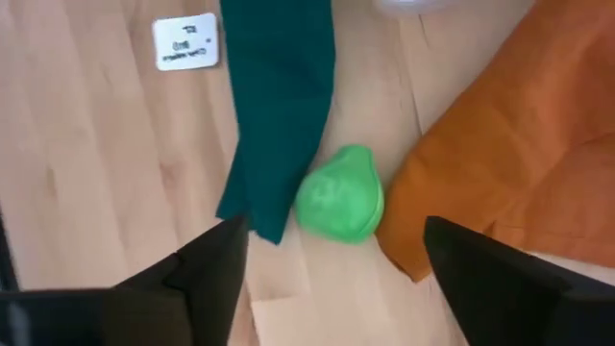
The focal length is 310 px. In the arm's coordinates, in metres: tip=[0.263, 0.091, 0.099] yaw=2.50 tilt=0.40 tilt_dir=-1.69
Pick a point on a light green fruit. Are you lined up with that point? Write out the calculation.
Light green fruit: pixel (338, 205)
Where the gripper would land: (347, 208)
Offset right in the picture: about -0.005 m
Offset up in the picture: about 0.002 m
Picture right, in the arm's axes = (cos(yaw), sin(yaw)) = (cos(2.50), sin(2.50)) = (-0.801, 0.598)
Picture up, in the arm's axes = (-sin(yaw), cos(yaw)) = (-0.598, -0.801)
Move = offset right * picture right + offset up * picture up = -0.005 * (-0.801, 0.598) + 0.002 * (-0.598, -0.801) = (0.003, -0.005) m
Goal = tip + move = (0.263, 0.091) + (0.003, -0.005) = (0.266, 0.086) m
Length of the move = sqrt(0.003^2 + (-0.005)^2) = 0.006 m
Lined up (within 0.02 m)? 0.006 < 0.02, so yes
